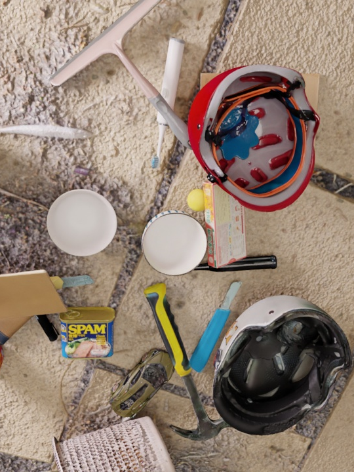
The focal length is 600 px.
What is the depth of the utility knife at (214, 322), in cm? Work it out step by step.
Edges: (240, 281), (193, 370)
True size parallel to the image plane ≈ 19.4 cm
Size in pixels = sqrt((240 - 193)^2 + (370 - 281)^2) = 101 px
Distance = focal length * true size / size in pixels = 600 * 19.4 / 101 = 115.2 cm
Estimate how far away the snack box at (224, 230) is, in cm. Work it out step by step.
Edges: (215, 184), (220, 267)
True size parallel to the image plane ≈ 15.1 cm
Size in pixels = sqrt((220 - 215)^2 + (267 - 184)^2) = 83 px
Distance = focal length * true size / size in pixels = 600 * 15.1 / 83 = 109.2 cm
